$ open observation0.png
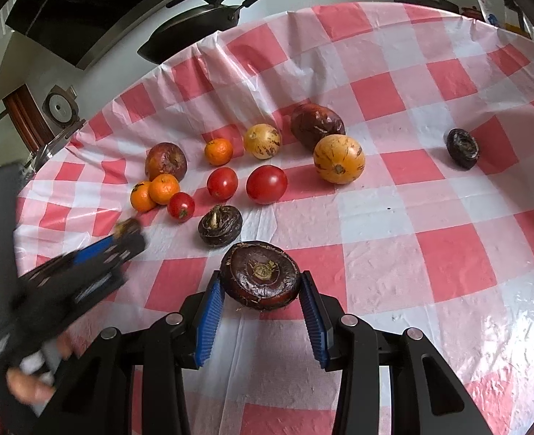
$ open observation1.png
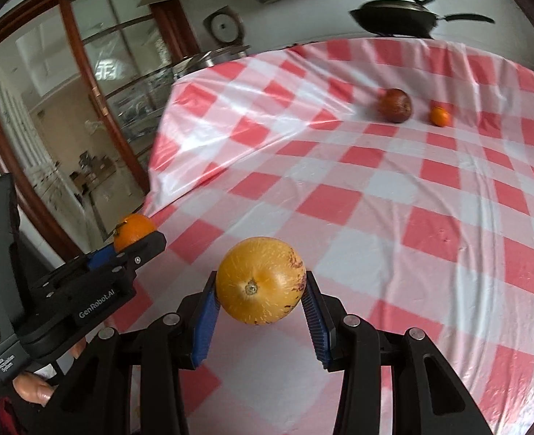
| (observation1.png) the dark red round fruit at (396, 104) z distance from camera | 322 millimeters |
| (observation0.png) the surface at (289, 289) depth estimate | 106 millimeters |
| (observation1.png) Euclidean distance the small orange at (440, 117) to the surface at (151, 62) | 1767 millimeters |
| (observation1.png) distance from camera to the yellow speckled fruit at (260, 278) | 92 millimeters |
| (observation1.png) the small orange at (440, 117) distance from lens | 293 millimeters |
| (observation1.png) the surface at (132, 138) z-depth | 1322 millimeters |
